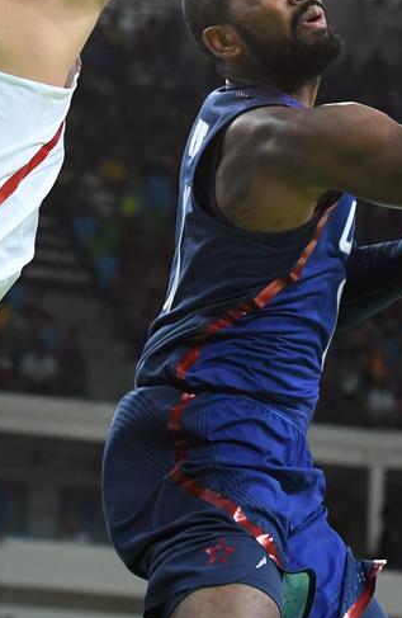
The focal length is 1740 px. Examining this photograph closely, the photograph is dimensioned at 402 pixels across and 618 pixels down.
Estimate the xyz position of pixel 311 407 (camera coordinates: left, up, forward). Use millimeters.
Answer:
(-294, -263, 4633)

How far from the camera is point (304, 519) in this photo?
4471 millimetres

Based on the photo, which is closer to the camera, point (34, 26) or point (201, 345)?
point (34, 26)

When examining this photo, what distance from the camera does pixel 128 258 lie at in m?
24.6

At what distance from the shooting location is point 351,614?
14.8 ft

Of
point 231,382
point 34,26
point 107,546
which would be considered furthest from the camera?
point 107,546

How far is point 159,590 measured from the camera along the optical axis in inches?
168

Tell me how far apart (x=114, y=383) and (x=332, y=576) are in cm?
1805

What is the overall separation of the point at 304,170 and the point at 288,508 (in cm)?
86

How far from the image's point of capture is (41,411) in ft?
73.2

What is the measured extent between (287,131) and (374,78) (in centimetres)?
2477

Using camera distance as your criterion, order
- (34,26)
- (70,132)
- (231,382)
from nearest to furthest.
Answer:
(34,26) < (231,382) < (70,132)

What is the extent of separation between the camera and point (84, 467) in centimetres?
2292

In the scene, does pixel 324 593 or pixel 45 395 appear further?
pixel 45 395

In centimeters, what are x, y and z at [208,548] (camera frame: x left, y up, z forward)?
(-2, -57, 420)

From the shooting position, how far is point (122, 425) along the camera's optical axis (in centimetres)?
455

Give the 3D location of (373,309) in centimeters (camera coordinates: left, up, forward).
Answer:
(-50, 0, 506)

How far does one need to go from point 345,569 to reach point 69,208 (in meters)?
21.3

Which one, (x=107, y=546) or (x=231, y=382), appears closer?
(x=231, y=382)

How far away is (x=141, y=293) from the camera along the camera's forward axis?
2344cm

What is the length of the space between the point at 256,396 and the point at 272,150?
65cm

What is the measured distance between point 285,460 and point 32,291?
1956cm

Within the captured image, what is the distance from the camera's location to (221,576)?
4139mm
